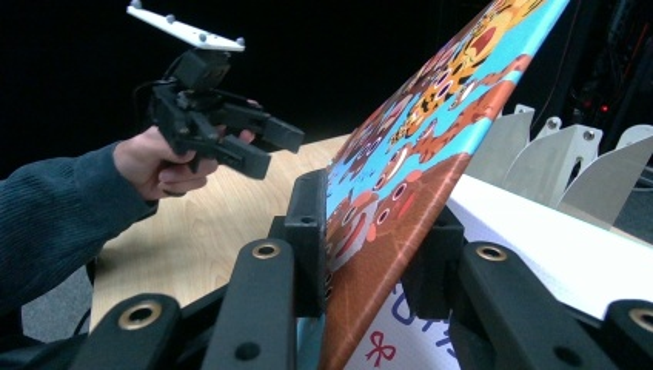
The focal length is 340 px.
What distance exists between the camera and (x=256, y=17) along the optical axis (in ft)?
2.83

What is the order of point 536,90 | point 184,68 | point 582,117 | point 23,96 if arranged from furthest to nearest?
1. point 582,117
2. point 536,90
3. point 23,96
4. point 184,68

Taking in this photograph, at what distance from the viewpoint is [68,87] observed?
721 mm

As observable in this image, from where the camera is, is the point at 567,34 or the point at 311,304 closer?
the point at 311,304

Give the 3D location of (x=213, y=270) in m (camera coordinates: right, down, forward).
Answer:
(-0.130, 0.099, 0.385)

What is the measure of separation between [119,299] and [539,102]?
1.56 m

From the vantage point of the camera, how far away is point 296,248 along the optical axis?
76 mm

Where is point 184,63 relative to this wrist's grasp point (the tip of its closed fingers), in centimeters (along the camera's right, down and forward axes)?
(-12.8, -10.8, 16.7)

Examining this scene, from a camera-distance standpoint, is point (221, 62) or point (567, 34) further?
point (567, 34)

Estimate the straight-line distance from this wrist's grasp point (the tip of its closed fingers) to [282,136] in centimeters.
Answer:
23.4

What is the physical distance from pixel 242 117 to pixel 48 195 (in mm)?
193

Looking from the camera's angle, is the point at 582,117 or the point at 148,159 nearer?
the point at 148,159

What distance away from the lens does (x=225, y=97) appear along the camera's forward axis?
0.34 meters

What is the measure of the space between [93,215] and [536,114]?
1574mm

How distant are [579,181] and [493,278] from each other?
22.5 cm

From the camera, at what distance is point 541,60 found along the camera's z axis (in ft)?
4.25

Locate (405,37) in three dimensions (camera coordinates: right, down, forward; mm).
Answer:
(259, -474, 1080)

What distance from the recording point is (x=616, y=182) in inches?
10.74

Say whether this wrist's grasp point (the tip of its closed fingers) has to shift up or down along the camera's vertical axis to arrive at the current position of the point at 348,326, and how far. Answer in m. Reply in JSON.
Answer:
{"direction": "down", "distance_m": 0.022}

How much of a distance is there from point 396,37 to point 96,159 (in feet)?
3.20

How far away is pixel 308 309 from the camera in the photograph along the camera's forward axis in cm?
7.9

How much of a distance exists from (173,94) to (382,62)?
90.8 centimetres

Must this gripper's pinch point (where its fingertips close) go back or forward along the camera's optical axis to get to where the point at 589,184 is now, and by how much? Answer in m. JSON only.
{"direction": "forward", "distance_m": 0.131}

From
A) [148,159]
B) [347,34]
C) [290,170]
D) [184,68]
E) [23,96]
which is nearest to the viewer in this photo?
[184,68]

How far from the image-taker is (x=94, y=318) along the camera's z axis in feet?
1.09

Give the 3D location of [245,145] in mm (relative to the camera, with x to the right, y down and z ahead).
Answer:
(-64, -31, 269)

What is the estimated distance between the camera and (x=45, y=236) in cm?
31.4
